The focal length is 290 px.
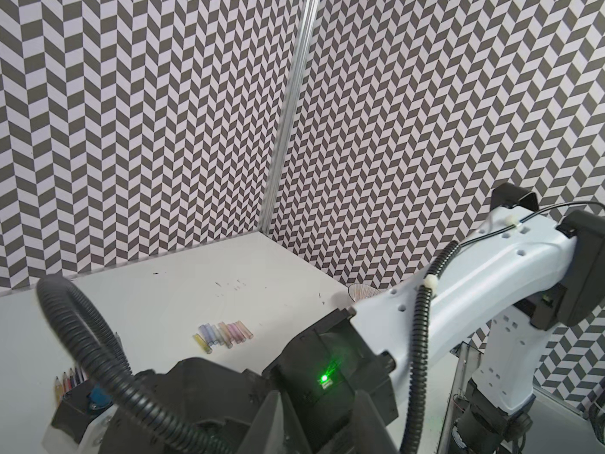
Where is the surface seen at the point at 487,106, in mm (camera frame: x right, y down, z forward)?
(410, -250, 651)

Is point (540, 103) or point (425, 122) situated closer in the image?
point (540, 103)

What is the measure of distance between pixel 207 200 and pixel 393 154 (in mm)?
531

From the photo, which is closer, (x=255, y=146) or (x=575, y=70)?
(x=575, y=70)

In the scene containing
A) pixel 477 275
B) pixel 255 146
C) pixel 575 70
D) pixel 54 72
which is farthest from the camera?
pixel 255 146

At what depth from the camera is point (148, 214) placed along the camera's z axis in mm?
700

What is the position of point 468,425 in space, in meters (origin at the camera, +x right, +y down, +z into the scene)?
(0.261, 0.295, 0.446)

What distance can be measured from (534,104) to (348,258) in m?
0.568

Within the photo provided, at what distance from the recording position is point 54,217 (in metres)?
0.546

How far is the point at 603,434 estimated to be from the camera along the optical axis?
0.600 meters

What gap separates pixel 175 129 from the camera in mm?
672

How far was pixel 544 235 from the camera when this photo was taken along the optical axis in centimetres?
24.3

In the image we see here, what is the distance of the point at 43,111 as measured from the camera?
478 mm

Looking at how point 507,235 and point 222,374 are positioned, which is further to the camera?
point 507,235

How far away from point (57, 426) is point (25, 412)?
0.222 metres

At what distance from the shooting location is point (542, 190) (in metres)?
0.624

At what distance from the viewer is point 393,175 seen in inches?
31.58

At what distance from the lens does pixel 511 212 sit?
0.274m

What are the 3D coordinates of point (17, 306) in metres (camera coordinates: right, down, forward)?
(-0.483, 0.127, 0.488)

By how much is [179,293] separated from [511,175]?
0.773 m

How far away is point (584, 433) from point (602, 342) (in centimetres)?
18.6

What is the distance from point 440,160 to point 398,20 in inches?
12.90

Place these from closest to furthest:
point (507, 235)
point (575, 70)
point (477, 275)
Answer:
point (477, 275)
point (507, 235)
point (575, 70)
